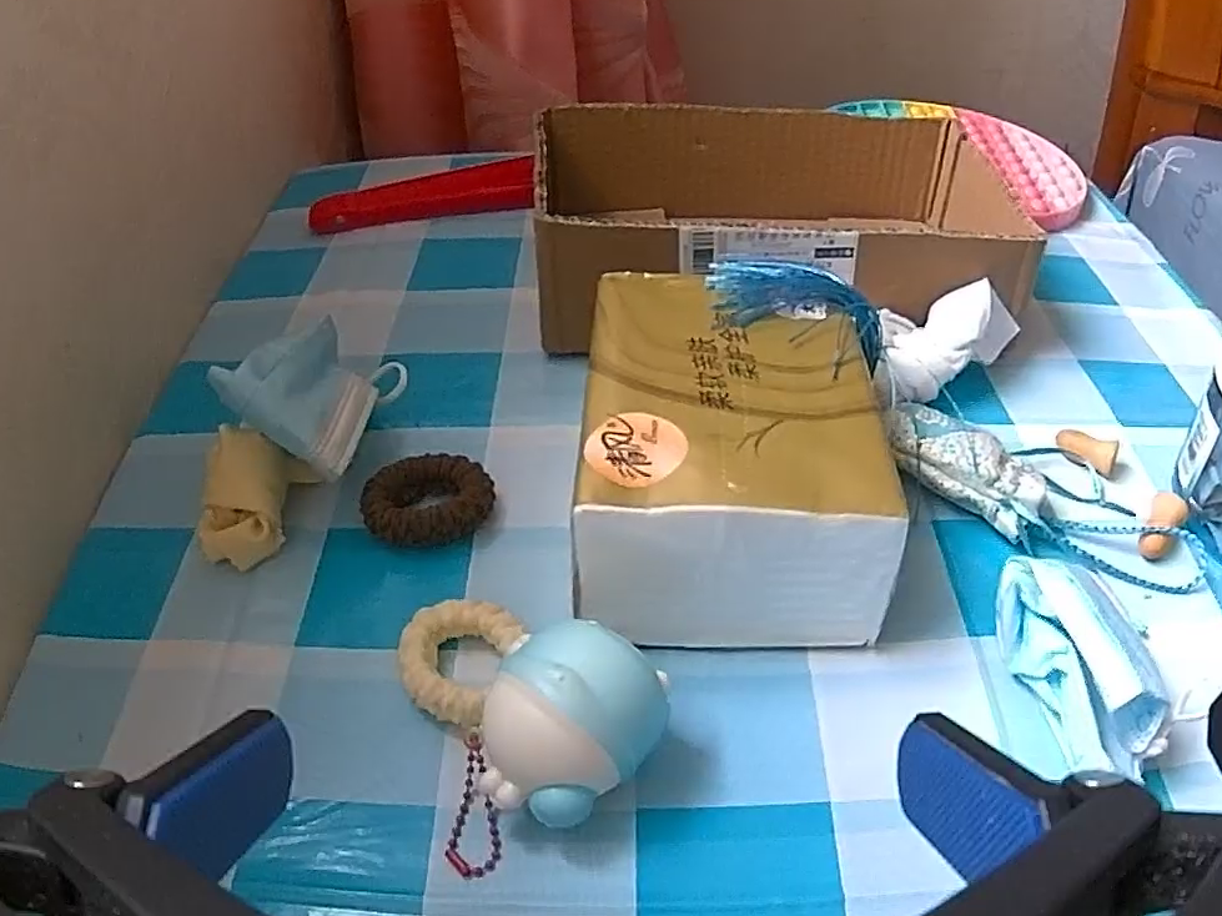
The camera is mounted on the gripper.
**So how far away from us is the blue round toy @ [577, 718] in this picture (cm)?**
22.5 centimeters.

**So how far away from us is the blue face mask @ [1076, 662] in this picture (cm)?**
24.4 centimeters.

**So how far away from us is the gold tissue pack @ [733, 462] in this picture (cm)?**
26.2 centimeters.

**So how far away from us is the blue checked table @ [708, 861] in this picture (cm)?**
23.6 centimeters.

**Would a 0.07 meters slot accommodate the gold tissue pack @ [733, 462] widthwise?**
No.

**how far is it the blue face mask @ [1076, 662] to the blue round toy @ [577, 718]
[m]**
0.146 meters.

